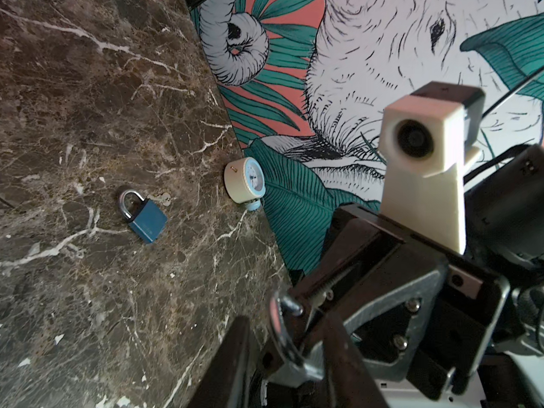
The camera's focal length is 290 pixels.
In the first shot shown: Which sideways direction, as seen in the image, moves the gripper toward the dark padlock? Left
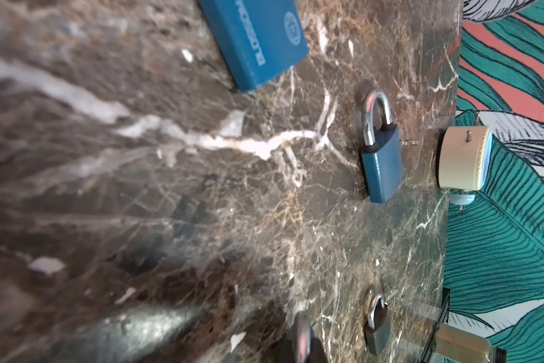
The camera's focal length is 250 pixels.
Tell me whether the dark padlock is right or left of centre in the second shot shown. Right
